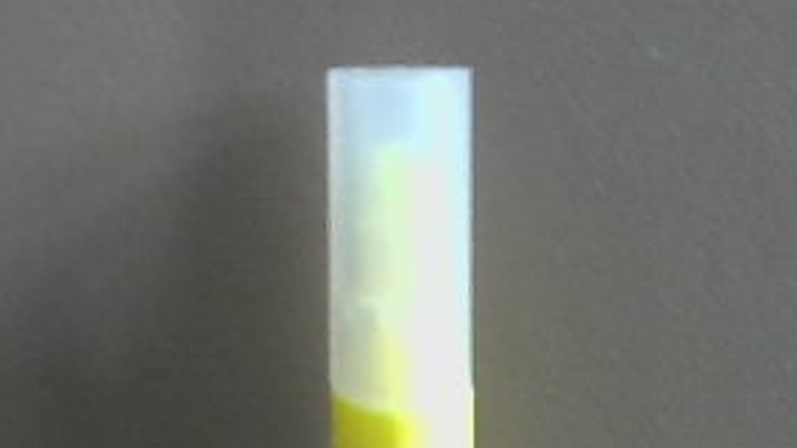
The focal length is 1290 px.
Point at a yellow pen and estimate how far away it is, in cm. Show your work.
Position in the image: (399, 121)
Opposite edges: (333, 422), (472, 420)
Apparent size = √((472 - 333)² + (422 - 420)²) = 139 px
Real size ≈ 1.3 cm
Depth = focal length · real size / apparent size = 1290 · 1.3 / 139 = 12.1 cm
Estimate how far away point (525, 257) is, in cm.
15.0
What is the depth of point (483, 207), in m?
0.150
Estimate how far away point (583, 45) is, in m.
0.149
